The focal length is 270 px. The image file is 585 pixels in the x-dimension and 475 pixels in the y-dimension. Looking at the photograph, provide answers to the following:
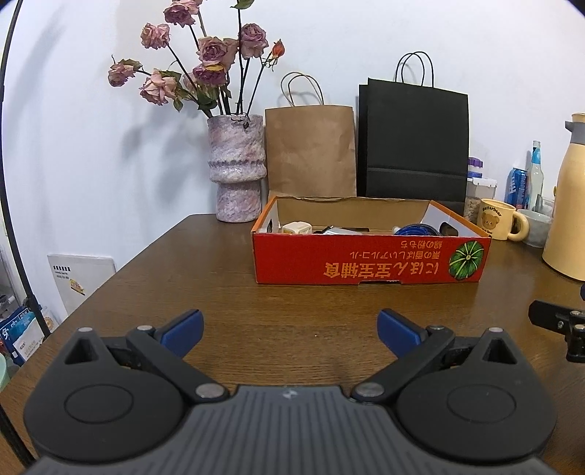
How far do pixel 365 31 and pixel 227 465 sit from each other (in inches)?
30.79

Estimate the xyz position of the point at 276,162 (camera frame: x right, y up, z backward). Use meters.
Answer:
(-0.035, 0.189, -0.615)

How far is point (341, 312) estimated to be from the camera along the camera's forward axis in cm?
28.9

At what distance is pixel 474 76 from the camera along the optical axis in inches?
20.83

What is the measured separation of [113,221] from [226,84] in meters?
0.584

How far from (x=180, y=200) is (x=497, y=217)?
81.0 centimetres

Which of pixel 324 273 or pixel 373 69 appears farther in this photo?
pixel 373 69

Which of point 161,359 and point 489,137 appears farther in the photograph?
point 489,137

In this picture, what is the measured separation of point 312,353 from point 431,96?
57.3 centimetres

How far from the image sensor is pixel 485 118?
573mm

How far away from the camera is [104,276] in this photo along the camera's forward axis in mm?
815

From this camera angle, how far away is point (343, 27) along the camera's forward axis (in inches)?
20.44

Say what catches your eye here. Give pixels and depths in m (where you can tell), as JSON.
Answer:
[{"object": "black paper bag", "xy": [413, 146], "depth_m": 0.524}, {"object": "brown paper bag", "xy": [311, 150], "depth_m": 0.587}, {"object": "brown wooden table", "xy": [219, 278], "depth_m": 0.367}, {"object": "small white block", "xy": [296, 228]}, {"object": "red cardboard box", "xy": [369, 261], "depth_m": 0.326}]

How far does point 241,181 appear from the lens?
0.560 meters

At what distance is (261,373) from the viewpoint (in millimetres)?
209

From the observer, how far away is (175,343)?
106 mm

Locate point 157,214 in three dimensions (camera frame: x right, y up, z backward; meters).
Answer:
(-0.392, 0.087, -0.733)

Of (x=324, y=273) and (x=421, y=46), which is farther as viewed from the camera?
(x=421, y=46)
